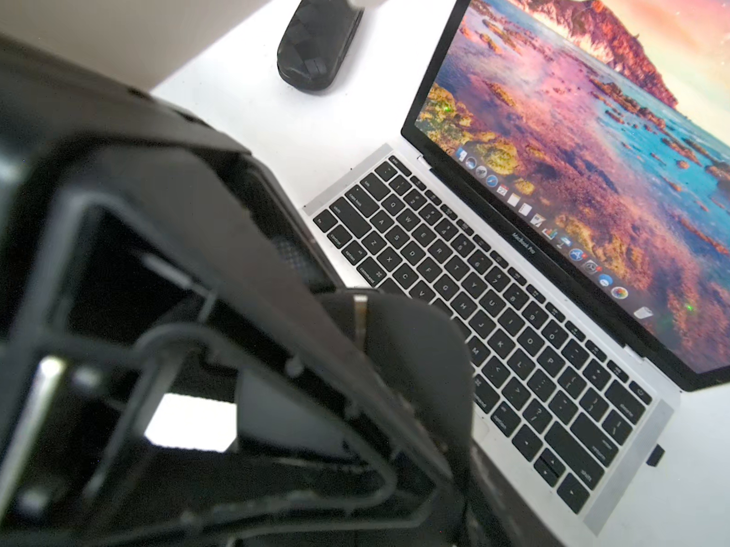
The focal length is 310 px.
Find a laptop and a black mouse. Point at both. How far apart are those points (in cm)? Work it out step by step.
Laptop: pixel (565, 206), depth ~ 23.1 cm
Black mouse: pixel (319, 35), depth ~ 31.5 cm
Difference in the image plane ~ 26.5 cm
Depth difference = 31.5 - 23.1 = 8.4 cm
Distance = sqrt(difference in the image plane**2 + depth difference**2) = sqrt(26.5**2 + 8.4**2) = 27.8 cm
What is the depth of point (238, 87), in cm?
33.3
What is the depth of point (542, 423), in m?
0.222
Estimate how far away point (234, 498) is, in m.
0.061
